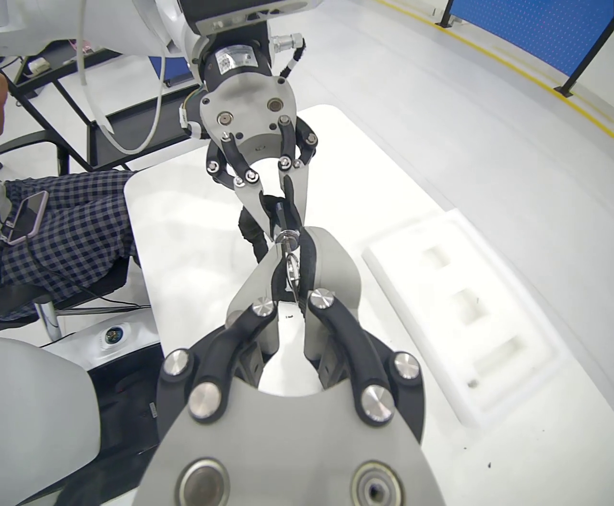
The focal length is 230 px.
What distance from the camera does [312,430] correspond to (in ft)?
0.17

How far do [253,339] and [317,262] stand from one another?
42mm

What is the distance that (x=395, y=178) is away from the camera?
515mm

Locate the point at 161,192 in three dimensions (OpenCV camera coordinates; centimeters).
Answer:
(-31.3, -12.0, 52.0)

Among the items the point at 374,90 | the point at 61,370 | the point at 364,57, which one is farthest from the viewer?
the point at 364,57

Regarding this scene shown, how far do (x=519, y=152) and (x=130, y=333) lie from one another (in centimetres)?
230.3

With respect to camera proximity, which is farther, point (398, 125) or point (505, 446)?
point (398, 125)

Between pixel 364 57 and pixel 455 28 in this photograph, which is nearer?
pixel 364 57

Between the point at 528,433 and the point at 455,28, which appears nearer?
the point at 528,433

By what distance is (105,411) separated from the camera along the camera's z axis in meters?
0.57

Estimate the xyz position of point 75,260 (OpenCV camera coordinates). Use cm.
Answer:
(-51.3, 3.6, 50.6)

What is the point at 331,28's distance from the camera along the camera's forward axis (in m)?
2.38

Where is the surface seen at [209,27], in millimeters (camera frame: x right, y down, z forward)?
(-46, -115, 113)

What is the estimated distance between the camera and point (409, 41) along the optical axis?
2235 millimetres

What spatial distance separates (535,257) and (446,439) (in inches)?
49.89

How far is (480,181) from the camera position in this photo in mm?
1298

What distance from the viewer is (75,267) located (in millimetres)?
513

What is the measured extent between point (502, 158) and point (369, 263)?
1667mm

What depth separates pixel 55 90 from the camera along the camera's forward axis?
2.04 metres

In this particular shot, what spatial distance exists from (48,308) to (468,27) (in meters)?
4.37

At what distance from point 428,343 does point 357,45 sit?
112.34 inches

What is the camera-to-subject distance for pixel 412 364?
7.0 centimetres

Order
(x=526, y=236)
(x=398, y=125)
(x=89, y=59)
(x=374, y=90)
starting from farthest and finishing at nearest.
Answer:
1. (x=374, y=90)
2. (x=398, y=125)
3. (x=526, y=236)
4. (x=89, y=59)
